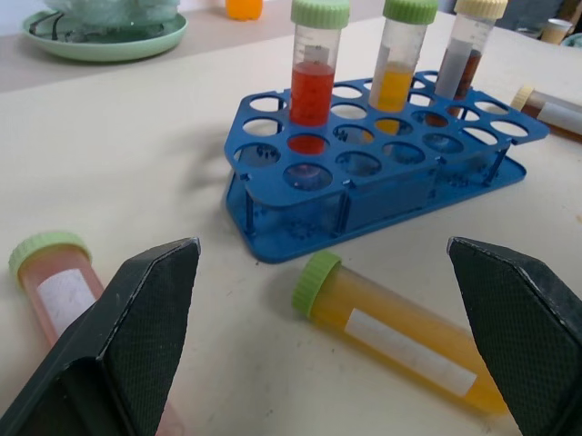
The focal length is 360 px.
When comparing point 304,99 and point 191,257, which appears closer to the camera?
point 191,257

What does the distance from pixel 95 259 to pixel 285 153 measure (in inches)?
5.04

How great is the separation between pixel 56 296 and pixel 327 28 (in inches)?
7.89

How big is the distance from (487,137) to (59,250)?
12.73 inches

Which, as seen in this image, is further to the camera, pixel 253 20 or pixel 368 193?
pixel 253 20

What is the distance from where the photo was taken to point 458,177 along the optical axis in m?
0.285

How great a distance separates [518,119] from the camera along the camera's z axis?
0.931ft

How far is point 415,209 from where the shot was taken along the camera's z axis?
256 millimetres

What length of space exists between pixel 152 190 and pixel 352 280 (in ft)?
0.520

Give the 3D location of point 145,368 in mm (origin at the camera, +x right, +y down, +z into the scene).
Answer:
(-28, 28, 67)

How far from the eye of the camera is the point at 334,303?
0.576 ft

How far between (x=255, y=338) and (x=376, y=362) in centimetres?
6.0

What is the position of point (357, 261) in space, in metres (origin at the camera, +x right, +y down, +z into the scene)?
(0.040, 0.025, 0.220)

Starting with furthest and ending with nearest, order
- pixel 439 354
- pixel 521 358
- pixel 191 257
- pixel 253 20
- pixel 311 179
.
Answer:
1. pixel 253 20
2. pixel 311 179
3. pixel 439 354
4. pixel 191 257
5. pixel 521 358

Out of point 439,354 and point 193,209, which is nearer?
point 439,354

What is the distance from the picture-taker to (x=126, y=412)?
0.202 ft

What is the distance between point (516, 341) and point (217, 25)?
631mm

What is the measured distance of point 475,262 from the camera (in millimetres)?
89

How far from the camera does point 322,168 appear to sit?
0.714 feet

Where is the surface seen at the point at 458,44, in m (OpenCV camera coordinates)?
(0.130, -0.137, 0.279)

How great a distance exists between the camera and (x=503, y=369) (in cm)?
7.7

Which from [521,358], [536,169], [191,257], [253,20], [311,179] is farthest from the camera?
[253,20]

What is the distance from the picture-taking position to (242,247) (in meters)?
0.223
